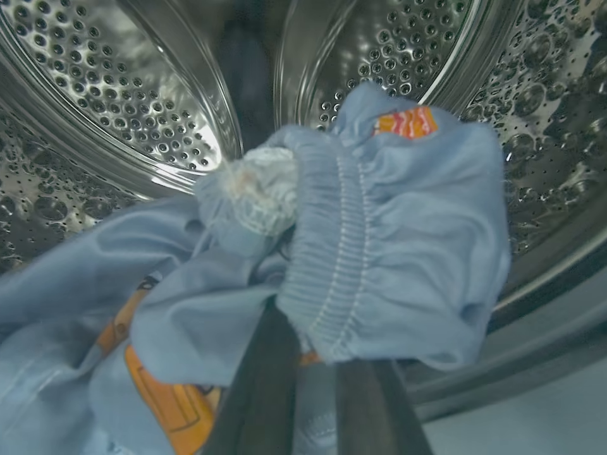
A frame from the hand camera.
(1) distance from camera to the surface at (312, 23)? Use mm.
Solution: 275
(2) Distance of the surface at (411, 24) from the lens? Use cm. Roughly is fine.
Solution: 28
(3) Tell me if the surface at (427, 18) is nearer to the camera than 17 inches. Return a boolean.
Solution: True
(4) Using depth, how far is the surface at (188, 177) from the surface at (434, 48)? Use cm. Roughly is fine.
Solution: 31
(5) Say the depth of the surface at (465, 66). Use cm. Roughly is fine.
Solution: 26
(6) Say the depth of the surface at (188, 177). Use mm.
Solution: 394
